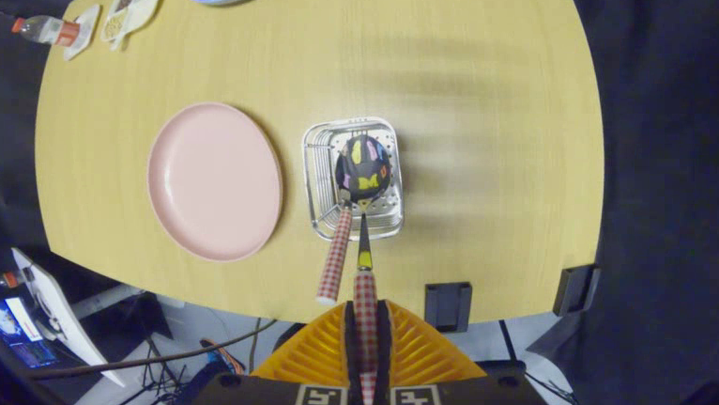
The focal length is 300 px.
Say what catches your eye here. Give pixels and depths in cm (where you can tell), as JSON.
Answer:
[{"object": "wire cutlery holder", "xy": [321, 178]}, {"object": "plate", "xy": [214, 181], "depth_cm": 34.5}]

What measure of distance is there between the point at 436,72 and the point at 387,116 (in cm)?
8.1

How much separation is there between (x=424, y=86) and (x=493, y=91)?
0.260ft

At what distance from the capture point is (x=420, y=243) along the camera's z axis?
0.326m

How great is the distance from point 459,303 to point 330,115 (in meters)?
0.286

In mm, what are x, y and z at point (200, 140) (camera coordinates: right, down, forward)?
(-201, -84, 335)

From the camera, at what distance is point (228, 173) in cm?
33.9

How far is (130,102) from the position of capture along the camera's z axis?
13.67 inches

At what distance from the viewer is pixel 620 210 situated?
1.200ft

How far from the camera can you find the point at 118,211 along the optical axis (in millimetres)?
384

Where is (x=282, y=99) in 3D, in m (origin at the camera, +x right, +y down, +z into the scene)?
(-0.091, -0.134, 0.322)

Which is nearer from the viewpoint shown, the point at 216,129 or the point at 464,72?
the point at 464,72

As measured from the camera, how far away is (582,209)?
0.297 meters

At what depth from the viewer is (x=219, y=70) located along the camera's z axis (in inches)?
12.76

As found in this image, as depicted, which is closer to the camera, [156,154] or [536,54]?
[536,54]

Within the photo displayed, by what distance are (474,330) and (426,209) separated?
3.398 ft

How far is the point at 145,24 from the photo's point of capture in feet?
1.041

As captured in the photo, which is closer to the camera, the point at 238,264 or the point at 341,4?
the point at 341,4
